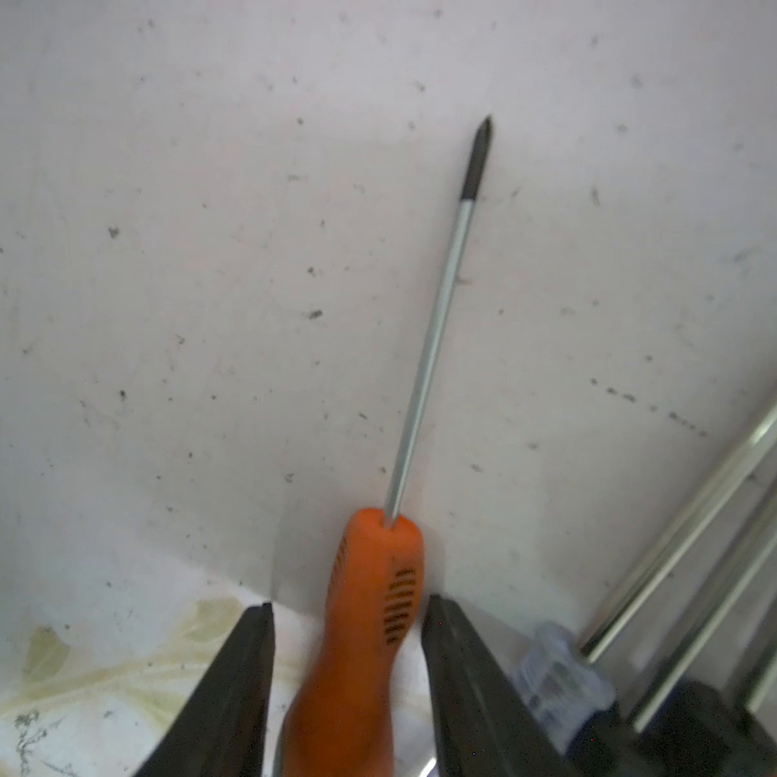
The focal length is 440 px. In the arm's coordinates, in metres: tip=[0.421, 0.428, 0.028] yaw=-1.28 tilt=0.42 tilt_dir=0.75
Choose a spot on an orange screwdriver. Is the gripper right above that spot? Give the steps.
Orange screwdriver: at (368, 606)
Where the gripper would land: (347, 630)
Offset right in the picture ~ 0.006 m
Offset up in the picture ~ 0.010 m
Picture right, in the arm's axes = (cos(yaw), sin(yaw)) = (cos(-1.28), sin(-1.28)) = (0.287, -0.958)
Picture up, in the arm's axes = (-sin(yaw), cos(yaw)) = (0.958, 0.287)
Move = offset right * picture right + offset up * picture up = 0.006 * (0.287, -0.958) + 0.010 * (0.958, 0.287) = (0.011, -0.003) m
Goal = tip + move = (0.421, 0.428) + (0.011, -0.003) = (0.432, 0.425) m
Distance to move = sqrt(0.011**2 + (-0.003)**2) = 0.011 m
Lined up (within 0.02 m)? 0.011 < 0.02, so yes
